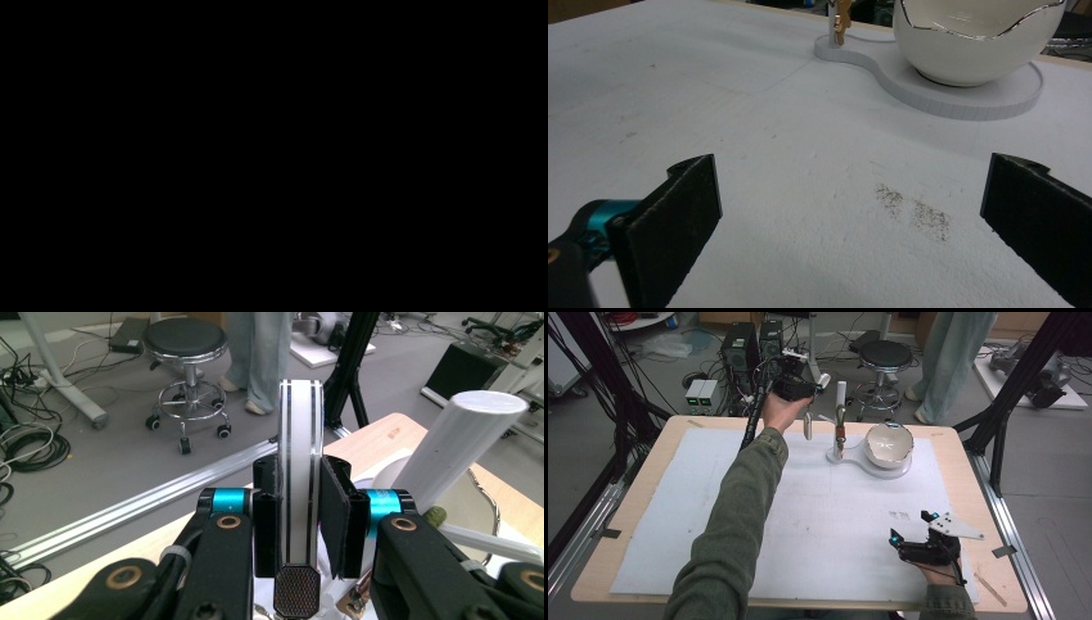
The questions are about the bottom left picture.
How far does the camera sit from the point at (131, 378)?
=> The depth is 153.8 centimetres.
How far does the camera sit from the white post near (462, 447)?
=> The depth is 9.8 centimetres.
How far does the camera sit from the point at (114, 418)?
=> The depth is 132.0 centimetres.
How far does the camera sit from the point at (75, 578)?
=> The depth is 28.8 centimetres.
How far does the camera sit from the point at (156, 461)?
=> The depth is 118.2 centimetres.
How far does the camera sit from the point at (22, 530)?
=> The depth is 92.1 centimetres.
